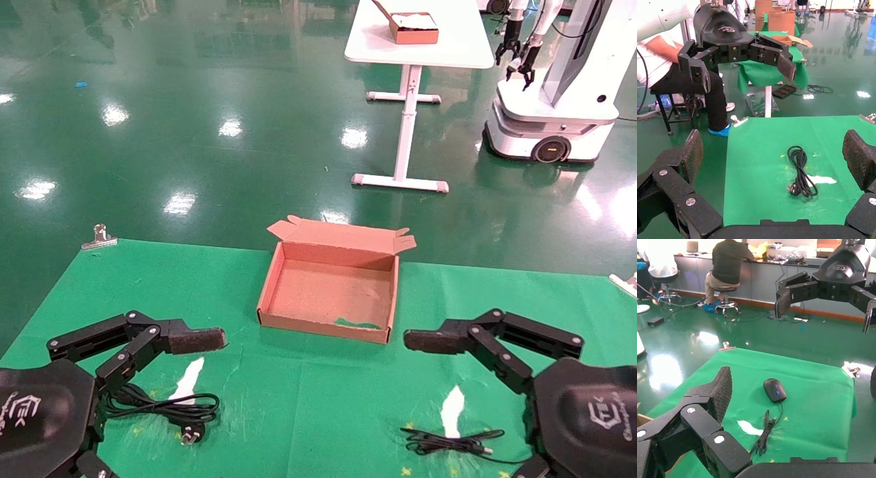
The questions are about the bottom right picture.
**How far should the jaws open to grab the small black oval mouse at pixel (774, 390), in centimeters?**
5.8 cm

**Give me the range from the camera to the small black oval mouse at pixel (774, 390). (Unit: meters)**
0.710 m

